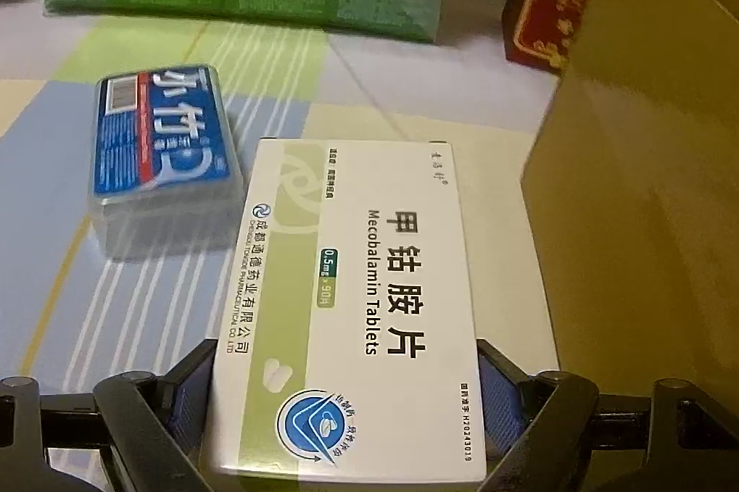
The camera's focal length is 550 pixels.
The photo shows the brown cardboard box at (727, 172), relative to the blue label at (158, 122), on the right.
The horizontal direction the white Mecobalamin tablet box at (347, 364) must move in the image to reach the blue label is left.
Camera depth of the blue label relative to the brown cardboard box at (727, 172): farther.
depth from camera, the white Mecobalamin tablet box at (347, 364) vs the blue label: closer
